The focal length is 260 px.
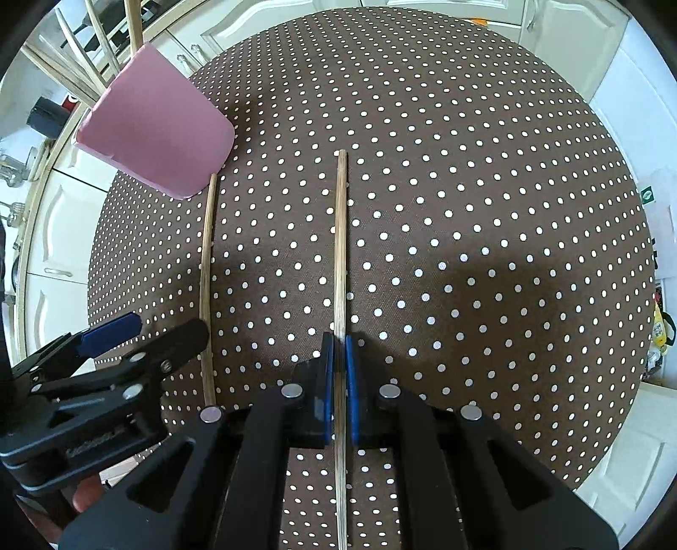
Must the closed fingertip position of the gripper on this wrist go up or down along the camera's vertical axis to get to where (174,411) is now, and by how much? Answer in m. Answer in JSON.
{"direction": "down", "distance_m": 0.056}

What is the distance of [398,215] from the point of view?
0.114 meters

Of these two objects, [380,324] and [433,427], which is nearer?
[433,427]

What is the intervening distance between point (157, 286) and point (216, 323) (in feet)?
0.215

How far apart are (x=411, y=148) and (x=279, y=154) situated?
75mm

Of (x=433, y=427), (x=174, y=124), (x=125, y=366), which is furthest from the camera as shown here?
(x=174, y=124)

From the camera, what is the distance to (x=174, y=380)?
0.447 feet

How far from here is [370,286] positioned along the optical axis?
11.3 cm

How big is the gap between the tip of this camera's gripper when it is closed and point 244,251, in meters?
0.072

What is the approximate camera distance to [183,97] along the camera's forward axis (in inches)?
4.31

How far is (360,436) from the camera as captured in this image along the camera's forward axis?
0.215 ft

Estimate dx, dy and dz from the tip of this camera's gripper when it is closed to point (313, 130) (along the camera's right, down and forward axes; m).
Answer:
(-0.015, -0.121, 0.006)

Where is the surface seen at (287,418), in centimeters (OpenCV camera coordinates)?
(-1.5, 4.3, 7.0)

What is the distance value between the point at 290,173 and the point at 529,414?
6.78 inches

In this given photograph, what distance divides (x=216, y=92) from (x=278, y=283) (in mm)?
197

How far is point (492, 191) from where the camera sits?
10.3 cm

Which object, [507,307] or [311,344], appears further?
[311,344]

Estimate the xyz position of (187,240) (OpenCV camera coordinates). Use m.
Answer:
(-0.099, -0.023, 0.151)

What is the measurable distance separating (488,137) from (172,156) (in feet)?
0.604

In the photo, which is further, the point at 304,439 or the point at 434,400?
the point at 434,400

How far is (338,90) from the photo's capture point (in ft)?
0.446

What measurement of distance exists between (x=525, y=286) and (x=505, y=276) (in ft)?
0.036

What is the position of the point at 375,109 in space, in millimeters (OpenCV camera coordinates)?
(22, -95, 127)

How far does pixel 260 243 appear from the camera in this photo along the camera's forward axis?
0.132 meters

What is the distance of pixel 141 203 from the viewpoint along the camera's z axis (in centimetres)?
17.8

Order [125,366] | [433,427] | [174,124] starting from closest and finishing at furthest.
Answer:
[433,427], [125,366], [174,124]

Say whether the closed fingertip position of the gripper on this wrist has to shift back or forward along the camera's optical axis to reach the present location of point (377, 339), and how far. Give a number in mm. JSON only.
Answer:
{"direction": "back", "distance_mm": 21}
